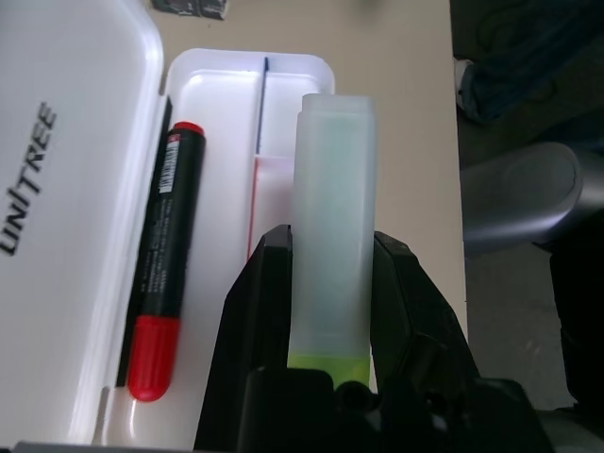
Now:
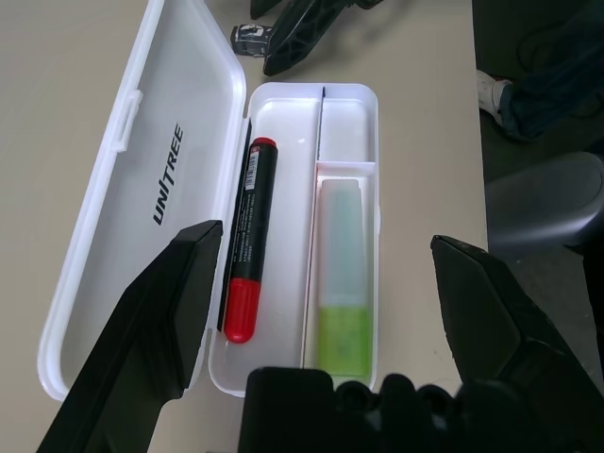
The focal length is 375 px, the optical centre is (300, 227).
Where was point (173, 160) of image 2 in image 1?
[36, 158]
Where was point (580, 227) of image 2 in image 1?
[552, 225]
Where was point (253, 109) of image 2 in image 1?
[174, 84]
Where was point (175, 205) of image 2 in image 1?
[40, 224]
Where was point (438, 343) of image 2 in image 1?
hidden
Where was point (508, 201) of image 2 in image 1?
[475, 194]
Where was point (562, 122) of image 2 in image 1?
[519, 105]
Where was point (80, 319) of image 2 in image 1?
out of view
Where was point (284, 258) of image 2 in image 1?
[212, 283]
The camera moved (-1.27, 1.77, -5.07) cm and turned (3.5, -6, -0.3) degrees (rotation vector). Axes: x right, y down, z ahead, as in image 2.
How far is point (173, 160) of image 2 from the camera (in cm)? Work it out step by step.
In image 1: (36, 158)
Lens distortion: small
Corrected for the turn = (36, 158) rotated by (-3.5, 6, 0.3) degrees = (93, 184)
Shift in x = 93 - 173 = -80 px
Pixels from centre = 93 - 300 = -207 px
Depth = (focal length * move right - pixels from centre * move ahead) / shift = (375 * (-1.27) - (-207) * (-5.07)) / (-80) = (-476.25 - 1049.49) / (-80) = -1525.74 / (-80) = 19.1 cm
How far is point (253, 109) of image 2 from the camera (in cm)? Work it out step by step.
In image 1: (174, 84)
Lens distortion: small
Corrected for the turn = (174, 84) rotated by (-3.5, 6, 0.3) degrees = (219, 113)
Shift in x = 219 - 253 = -34 px
Pixels from centre = 219 - 300 = -81 px
Depth = (focal length * move right - pixels from centre * move ahead) / shift = (375 * (-1.27) - (-81) * (-5.07)) / (-34) = (-476.25 - 410.67) / (-34) = -886.92 / (-34) = 26.1 cm
